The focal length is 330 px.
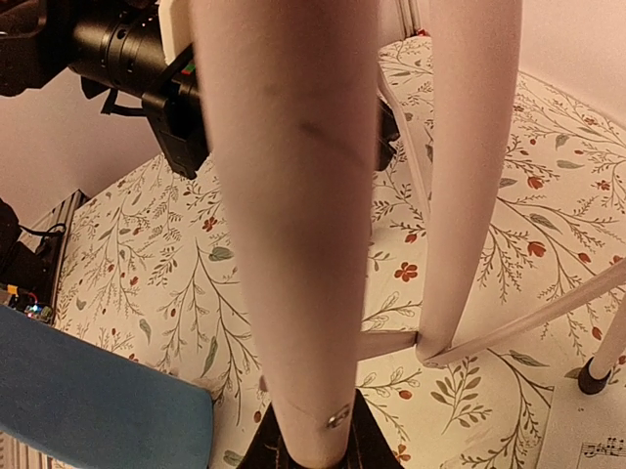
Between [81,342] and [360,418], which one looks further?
[81,342]

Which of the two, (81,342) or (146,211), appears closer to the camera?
(81,342)

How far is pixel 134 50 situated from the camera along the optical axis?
0.13 meters

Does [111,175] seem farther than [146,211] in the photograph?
Yes

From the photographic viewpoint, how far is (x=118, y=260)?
1.147 feet

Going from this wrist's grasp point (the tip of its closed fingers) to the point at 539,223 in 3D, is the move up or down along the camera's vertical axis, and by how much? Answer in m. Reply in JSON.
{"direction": "up", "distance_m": 0.060}

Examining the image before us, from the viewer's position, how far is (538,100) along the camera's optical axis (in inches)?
12.71

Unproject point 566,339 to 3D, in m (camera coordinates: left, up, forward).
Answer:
(-0.166, -0.071, 0.168)

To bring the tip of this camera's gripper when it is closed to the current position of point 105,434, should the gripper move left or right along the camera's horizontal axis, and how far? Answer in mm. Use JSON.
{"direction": "left", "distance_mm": 111}

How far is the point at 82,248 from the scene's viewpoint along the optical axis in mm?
395

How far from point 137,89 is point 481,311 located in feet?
0.82

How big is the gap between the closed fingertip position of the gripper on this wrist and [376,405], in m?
0.11

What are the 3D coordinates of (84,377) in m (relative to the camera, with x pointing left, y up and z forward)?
(0.119, -0.075, 0.132)

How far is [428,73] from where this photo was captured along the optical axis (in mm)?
418

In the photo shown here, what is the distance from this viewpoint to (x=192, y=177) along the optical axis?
0.16m

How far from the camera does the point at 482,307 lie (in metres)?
0.20

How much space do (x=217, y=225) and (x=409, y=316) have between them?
0.698 feet

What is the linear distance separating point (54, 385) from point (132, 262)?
24.2 centimetres

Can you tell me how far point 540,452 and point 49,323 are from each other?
1.633ft

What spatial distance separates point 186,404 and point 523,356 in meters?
0.22

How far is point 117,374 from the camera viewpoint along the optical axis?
151mm

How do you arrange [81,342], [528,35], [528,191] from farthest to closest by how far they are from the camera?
[528,35], [528,191], [81,342]

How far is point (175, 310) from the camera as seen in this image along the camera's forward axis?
0.28m

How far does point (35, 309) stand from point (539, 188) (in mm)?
591

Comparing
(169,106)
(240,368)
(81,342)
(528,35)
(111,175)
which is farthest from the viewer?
(111,175)

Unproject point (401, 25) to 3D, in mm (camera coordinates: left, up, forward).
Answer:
(-175, 416, 568)

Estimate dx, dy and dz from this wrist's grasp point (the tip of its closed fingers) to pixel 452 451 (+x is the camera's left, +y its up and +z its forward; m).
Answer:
(-0.079, -0.075, 0.060)
